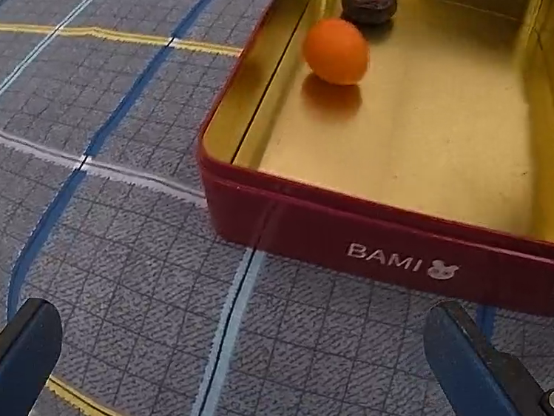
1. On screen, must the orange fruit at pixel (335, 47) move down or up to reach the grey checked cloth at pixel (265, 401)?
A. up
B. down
B. down
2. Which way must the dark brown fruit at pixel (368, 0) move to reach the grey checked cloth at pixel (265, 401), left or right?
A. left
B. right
A. left
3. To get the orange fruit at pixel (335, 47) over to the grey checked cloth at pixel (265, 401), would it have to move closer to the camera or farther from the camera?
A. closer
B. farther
A. closer
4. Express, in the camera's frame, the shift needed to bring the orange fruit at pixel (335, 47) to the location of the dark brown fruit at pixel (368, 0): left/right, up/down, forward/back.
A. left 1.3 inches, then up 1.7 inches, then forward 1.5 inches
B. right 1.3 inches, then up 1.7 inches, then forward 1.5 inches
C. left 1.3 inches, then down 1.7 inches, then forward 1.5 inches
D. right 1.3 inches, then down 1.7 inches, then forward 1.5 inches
B. right 1.3 inches, then up 1.7 inches, then forward 1.5 inches
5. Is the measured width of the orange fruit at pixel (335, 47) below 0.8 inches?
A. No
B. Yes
A. No
